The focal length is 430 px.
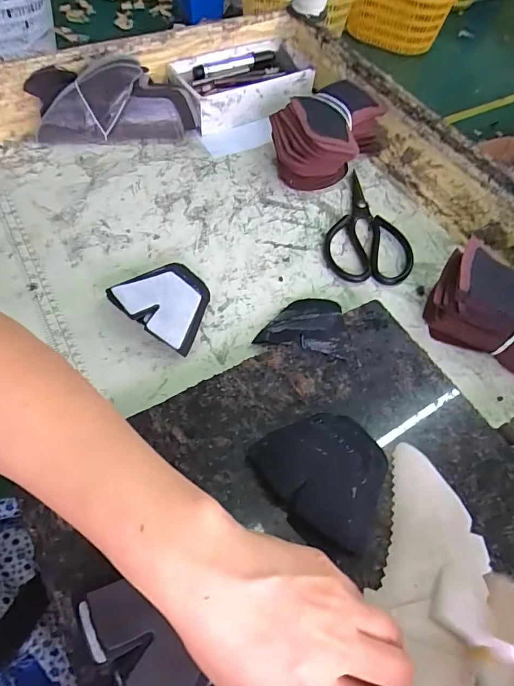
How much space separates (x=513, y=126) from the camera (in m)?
1.984

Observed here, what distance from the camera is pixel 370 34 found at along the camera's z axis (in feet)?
6.673

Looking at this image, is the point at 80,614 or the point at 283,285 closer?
the point at 80,614

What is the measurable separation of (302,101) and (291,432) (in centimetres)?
40.3

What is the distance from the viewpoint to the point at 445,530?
0.318 m

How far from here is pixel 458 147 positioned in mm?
489

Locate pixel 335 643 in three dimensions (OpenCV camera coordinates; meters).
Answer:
(0.040, 0.151, 0.214)

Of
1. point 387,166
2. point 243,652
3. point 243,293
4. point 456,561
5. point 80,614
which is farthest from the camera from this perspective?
point 387,166

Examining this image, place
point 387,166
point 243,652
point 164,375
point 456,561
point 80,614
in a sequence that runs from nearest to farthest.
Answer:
point 243,652 → point 80,614 → point 456,561 → point 164,375 → point 387,166

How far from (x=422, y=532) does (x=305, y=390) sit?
13.9 centimetres

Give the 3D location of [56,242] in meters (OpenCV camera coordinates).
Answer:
(-0.218, -0.109, 0.464)

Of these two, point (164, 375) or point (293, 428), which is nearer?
point (293, 428)

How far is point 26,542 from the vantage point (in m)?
0.395

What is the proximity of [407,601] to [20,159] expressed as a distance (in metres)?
0.612

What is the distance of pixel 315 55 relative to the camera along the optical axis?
0.612 metres

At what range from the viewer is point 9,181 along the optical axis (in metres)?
0.505

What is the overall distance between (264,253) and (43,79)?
0.335 m

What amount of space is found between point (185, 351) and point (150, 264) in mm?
125

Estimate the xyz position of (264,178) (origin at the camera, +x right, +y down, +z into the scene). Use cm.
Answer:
(1.0, -21.1, 54.8)

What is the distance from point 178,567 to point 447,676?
20.0cm

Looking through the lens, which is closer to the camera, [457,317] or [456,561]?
[456,561]

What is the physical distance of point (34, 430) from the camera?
22.0cm

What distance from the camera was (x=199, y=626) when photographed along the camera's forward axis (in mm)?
202
